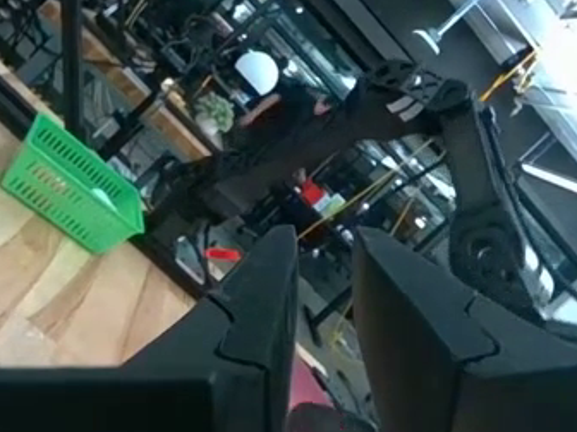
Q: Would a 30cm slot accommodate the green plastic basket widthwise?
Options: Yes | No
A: Yes
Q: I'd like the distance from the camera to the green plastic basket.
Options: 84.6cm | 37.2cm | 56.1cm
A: 56.1cm
